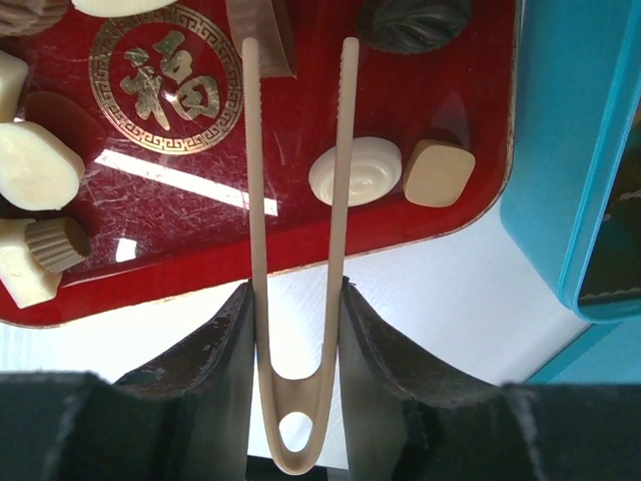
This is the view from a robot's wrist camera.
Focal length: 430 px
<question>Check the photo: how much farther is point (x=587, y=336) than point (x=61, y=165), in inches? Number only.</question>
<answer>5</answer>
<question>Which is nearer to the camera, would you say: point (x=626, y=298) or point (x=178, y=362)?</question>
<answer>point (x=178, y=362)</answer>
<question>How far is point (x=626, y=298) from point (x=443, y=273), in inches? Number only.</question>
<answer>3</answer>
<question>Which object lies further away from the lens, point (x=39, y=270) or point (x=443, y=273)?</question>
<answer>point (x=443, y=273)</answer>
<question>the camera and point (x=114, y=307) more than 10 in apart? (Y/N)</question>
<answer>N</answer>
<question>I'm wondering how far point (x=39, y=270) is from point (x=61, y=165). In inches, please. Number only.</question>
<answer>2</answer>
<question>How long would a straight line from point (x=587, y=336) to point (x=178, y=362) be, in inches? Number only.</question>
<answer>11</answer>
